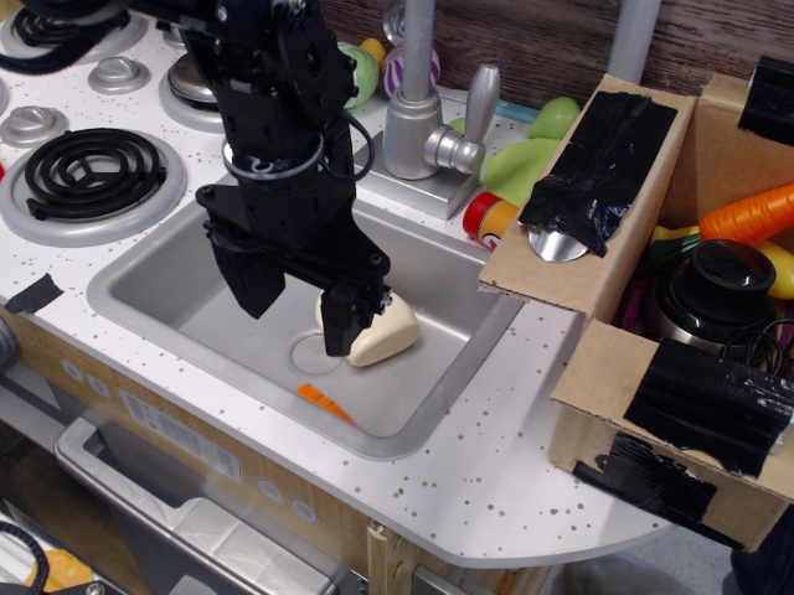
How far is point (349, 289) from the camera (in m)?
0.325
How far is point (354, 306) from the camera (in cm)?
33.0
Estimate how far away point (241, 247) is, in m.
0.350
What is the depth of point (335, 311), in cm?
33.1
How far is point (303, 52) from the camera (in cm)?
25.4
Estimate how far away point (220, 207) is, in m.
0.340
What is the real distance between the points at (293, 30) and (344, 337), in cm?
14.5
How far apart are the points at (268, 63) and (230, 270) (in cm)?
11.6
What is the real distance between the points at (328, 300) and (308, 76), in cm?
10.2
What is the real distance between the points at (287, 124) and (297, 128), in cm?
0.8
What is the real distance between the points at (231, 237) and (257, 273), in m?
0.029
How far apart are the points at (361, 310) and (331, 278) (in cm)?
2.0
